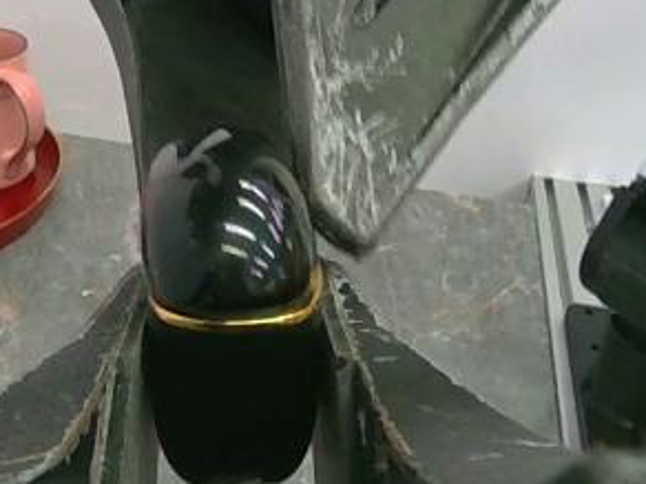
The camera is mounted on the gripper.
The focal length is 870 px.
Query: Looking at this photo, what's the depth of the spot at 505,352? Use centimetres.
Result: ~60.5 centimetres.
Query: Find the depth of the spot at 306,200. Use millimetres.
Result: ~131 millimetres.
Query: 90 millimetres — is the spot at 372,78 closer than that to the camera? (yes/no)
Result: No.
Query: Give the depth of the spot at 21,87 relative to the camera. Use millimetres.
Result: ~635 millimetres.
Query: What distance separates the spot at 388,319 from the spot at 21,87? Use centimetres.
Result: ~32.3 centimetres.
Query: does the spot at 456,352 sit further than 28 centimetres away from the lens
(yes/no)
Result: Yes.
